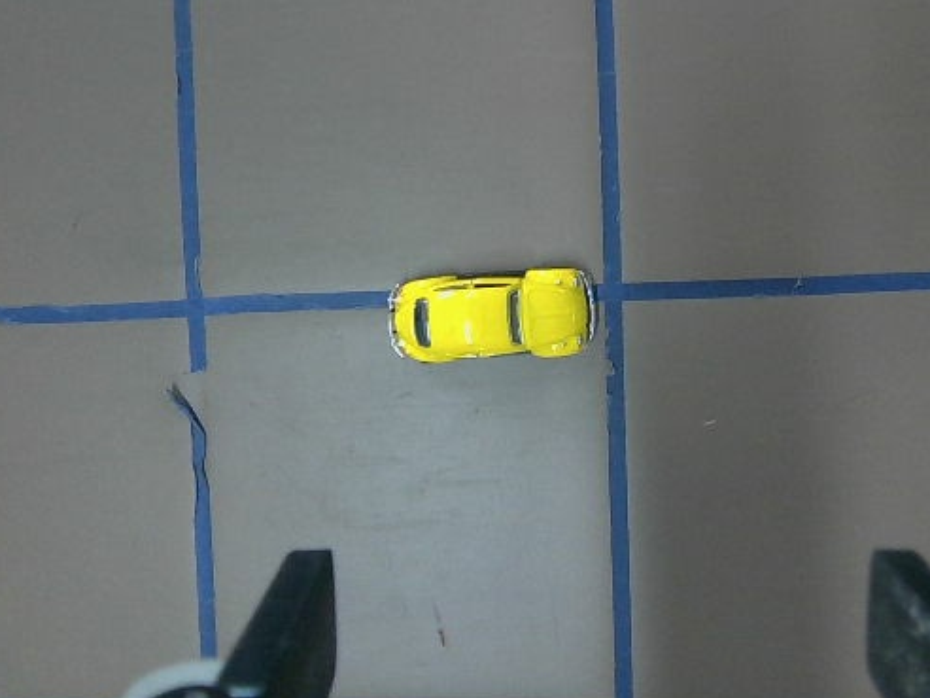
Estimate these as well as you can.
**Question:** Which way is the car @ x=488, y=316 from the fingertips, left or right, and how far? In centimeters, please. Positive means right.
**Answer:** -3.5

